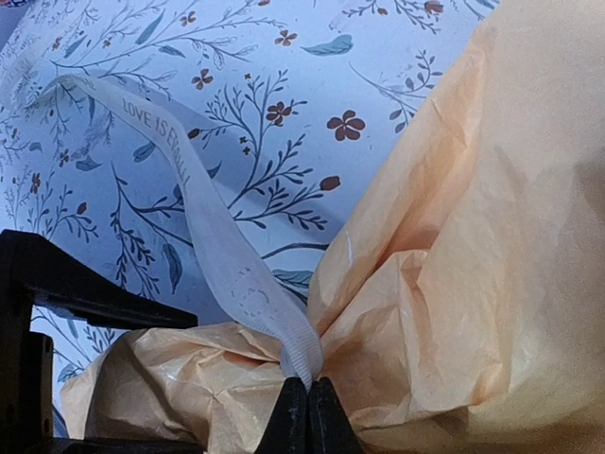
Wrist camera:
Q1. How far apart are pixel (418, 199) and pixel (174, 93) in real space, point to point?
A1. 154 millimetres.

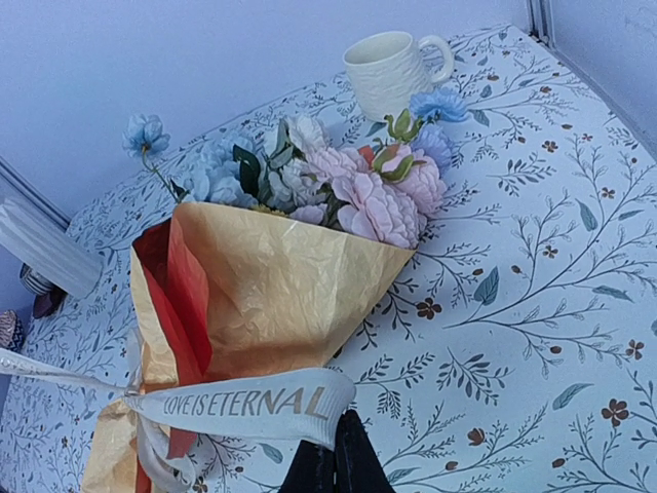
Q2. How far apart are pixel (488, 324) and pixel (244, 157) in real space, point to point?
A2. 254 millimetres.

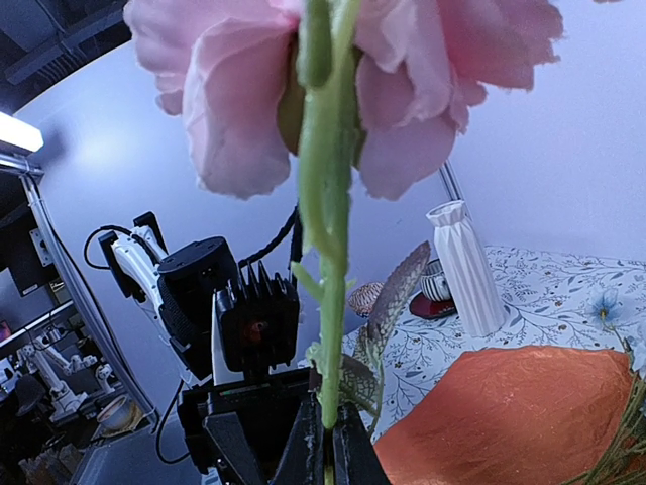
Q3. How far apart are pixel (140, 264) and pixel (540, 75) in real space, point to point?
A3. 731 millimetres.

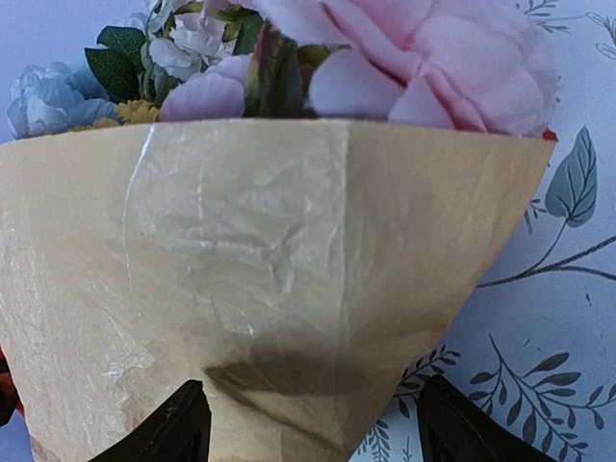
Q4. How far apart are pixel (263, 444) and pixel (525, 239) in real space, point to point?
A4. 108 millimetres.

